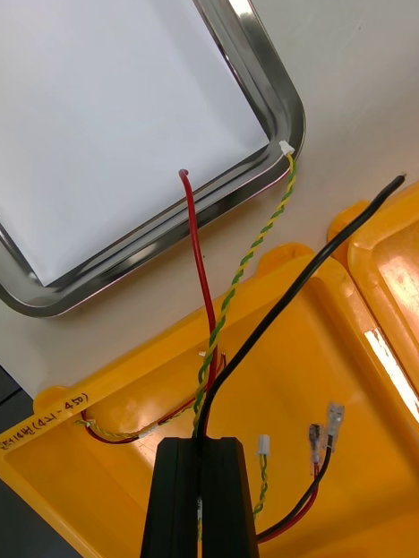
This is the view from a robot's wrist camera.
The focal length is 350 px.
Say the depth of pixel column 98, row 215. Give it in cm. Leave out the unit.
=> 27.2
Next: pixel column 168, row 320 or pixel column 61, row 22, which is closer to the camera?
=> pixel column 61, row 22
Which is the far one, pixel column 356, row 547 or pixel column 67, row 27?
=> pixel column 356, row 547
